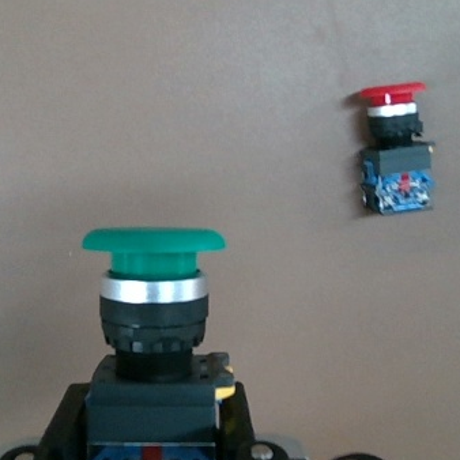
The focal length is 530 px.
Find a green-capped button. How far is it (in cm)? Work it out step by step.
Position in the image: (146, 253)
Edge pixels: (154, 227), (154, 279)
Size in pixels = 279 - 227 = 52 px
Real size ≈ 1.3 cm
Distance from the camera = focal length × real size / size in pixels = 530 × 1.3 / 52 = 13.2 cm
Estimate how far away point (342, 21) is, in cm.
32.7
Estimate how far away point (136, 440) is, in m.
0.127
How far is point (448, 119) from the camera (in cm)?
33.7
